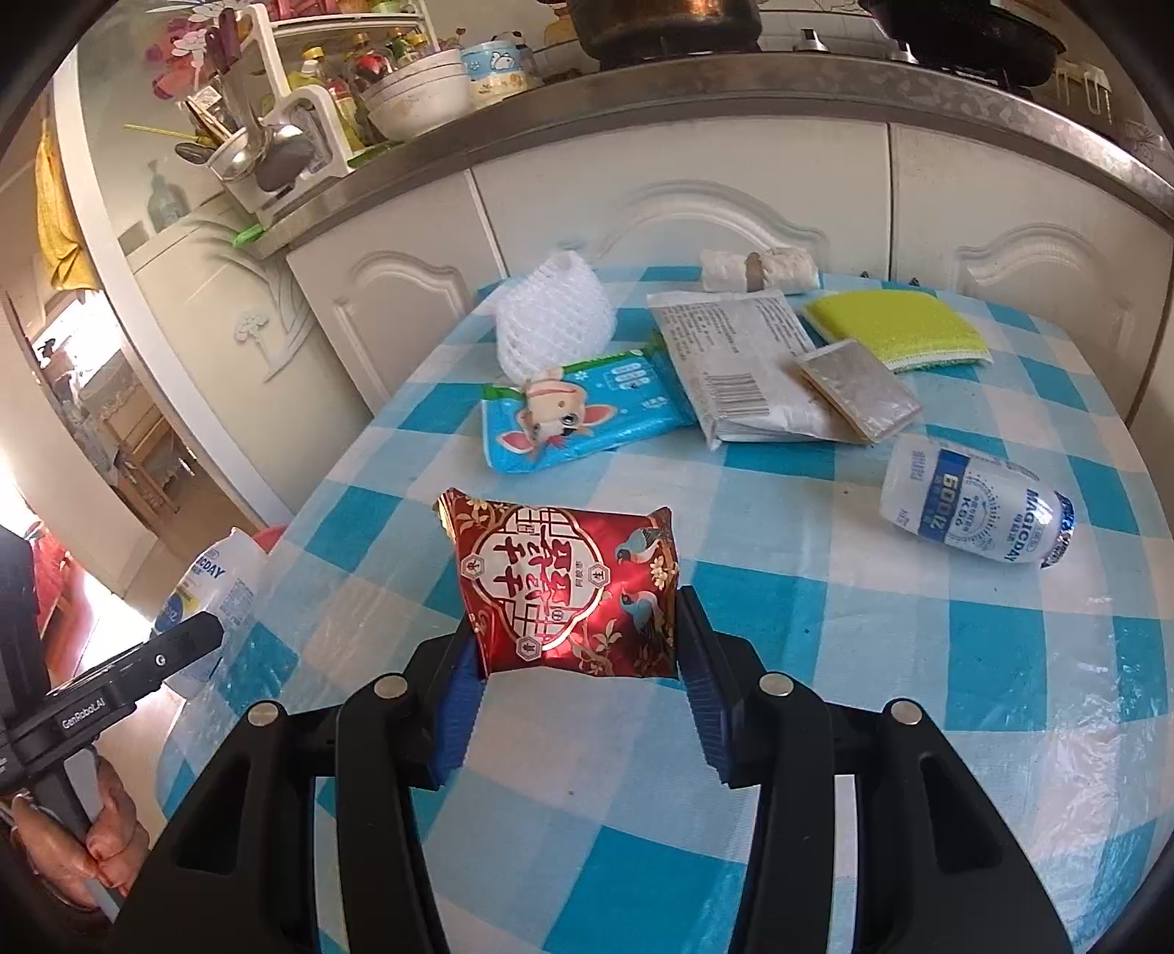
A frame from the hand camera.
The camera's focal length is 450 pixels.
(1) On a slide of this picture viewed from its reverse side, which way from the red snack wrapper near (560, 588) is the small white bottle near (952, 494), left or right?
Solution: Left
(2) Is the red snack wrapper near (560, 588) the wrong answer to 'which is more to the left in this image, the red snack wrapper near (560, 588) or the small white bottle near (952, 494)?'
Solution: No
